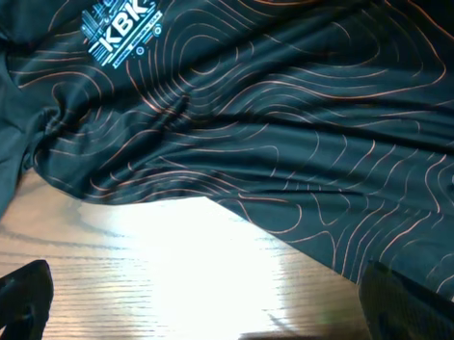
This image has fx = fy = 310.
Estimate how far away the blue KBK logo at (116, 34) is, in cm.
26.9
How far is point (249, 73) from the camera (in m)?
0.27
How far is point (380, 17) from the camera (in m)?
0.26
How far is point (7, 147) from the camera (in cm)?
30.2
